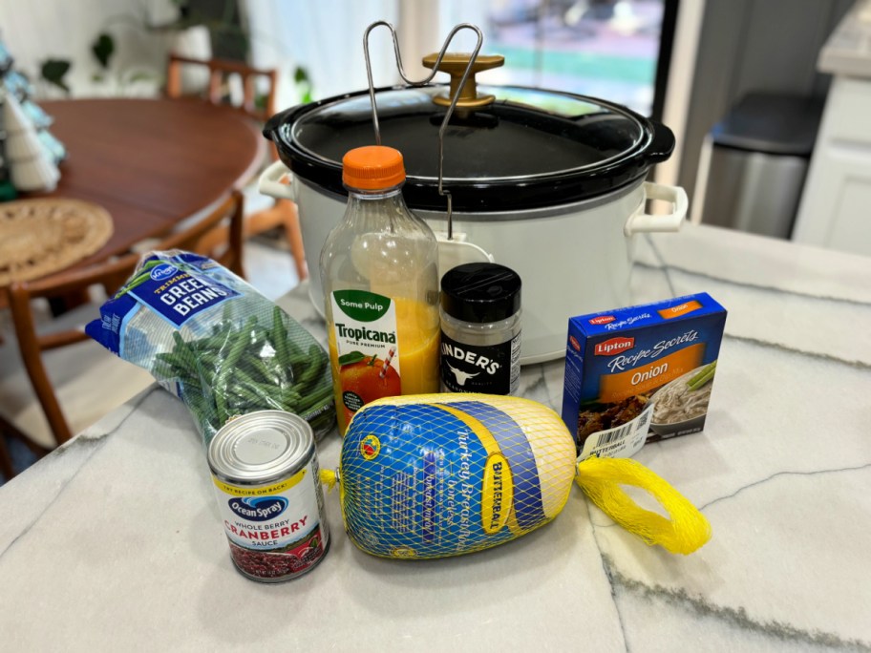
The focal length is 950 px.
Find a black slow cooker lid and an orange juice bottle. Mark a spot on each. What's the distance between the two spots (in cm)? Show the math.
Black slow cooker lid: pixel (478, 145), depth ≈ 78.5 cm
Orange juice bottle: pixel (380, 288), depth ≈ 71.7 cm
Difference across the image ≈ 14.3 cm
Depth difference = 78.5 - 71.7 = 6.8 cm
Total distance = sqrt(difference across the image^2 + depth difference^2) = sqrt(14.3^2 + 6.8^2) = 15.8 cm
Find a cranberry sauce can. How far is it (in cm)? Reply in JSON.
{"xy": [269, 495], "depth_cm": 62.0}
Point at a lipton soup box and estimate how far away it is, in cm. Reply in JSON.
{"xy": [641, 373], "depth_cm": 71.9}
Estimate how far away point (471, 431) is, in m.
0.650
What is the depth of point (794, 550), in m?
0.687
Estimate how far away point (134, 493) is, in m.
0.741
